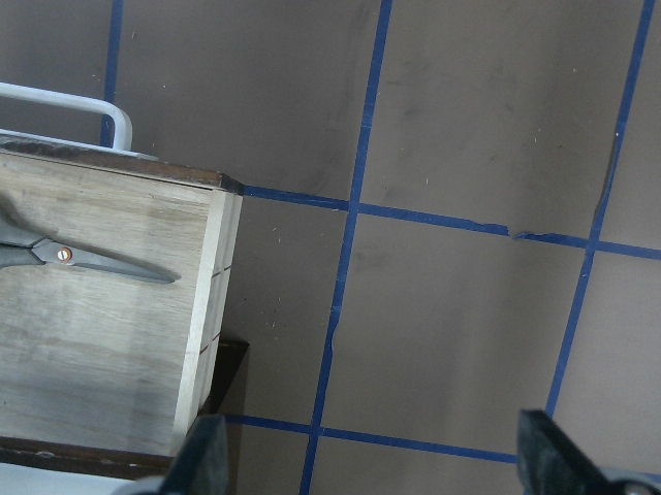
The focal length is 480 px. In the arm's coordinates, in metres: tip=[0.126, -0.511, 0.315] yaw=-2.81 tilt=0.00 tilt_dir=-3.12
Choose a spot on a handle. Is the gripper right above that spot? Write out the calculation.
Handle: at (14, 92)
Where the gripper would land: (346, 274)
Offset right in the picture ~ -0.217 m
Offset up in the picture ~ 0.150 m
Picture right, in the arm's axes = (cos(yaw), sin(yaw)) = (cos(-2.81), sin(-2.81)) = (-0.946, -0.326)
Picture up, in the arm's axes = (-sin(yaw), cos(yaw)) = (0.326, -0.946)
Move = offset right * picture right + offset up * picture up = -0.217 * (-0.946, -0.326) + 0.150 * (0.326, -0.946) = (0.254, -0.071) m
Target = tip + move = (0.126, -0.511) + (0.254, -0.071) = (0.380, -0.582) m
Distance to move = sqrt(0.254**2 + (-0.071)**2) = 0.264 m
Lined up (within 0.02 m)? 0.264 >= 0.02, so no
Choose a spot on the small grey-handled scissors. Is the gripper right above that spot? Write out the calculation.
Small grey-handled scissors: at (24, 246)
Where the gripper would land: (346, 274)
Offset right in the picture ~ -0.237 m
Offset up in the picture ~ 0.046 m
Picture right, in the arm's axes = (cos(yaw), sin(yaw)) = (cos(-2.81), sin(-2.81)) = (-0.946, -0.326)
Picture up, in the arm's axes = (-sin(yaw), cos(yaw)) = (0.326, -0.946)
Move = offset right * picture right + offset up * picture up = -0.237 * (-0.946, -0.326) + 0.046 * (0.326, -0.946) = (0.239, 0.034) m
Target = tip + move = (0.126, -0.511) + (0.239, 0.034) = (0.365, -0.477) m
Distance to move = sqrt(0.239**2 + 0.034**2) = 0.241 m
Lined up (within 0.02 m)? 0.241 >= 0.02, so no
